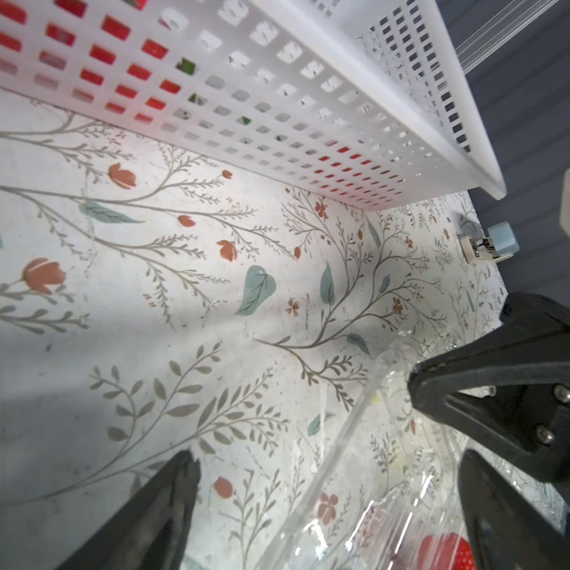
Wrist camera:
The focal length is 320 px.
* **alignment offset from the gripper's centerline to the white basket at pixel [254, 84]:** Left 1.0 in / up 3.8 in.
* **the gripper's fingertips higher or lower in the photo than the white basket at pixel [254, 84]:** Lower.
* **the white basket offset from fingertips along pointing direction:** 2.9 in.
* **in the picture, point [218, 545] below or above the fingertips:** Below.
